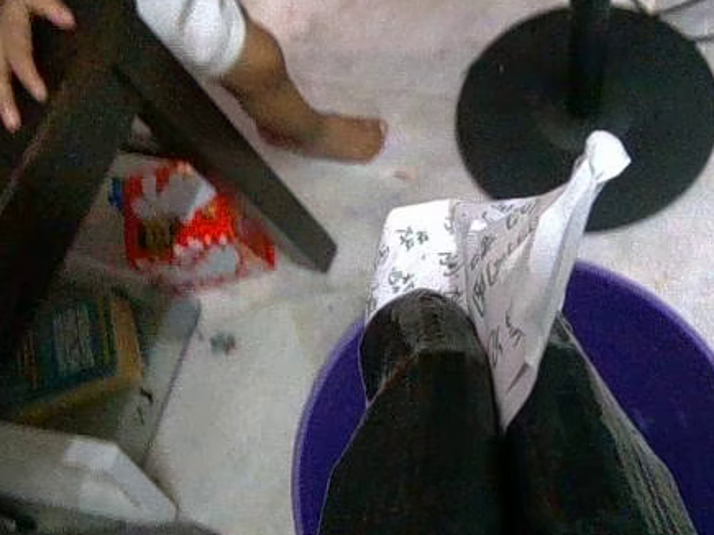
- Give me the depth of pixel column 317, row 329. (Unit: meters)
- 0.789 meters
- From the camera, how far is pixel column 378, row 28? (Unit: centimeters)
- 88.8 centimeters
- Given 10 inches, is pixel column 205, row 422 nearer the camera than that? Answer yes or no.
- no
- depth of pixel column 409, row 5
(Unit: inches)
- 34.9 inches
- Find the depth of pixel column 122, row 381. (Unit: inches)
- 31.0 inches
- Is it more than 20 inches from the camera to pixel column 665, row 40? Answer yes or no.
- yes
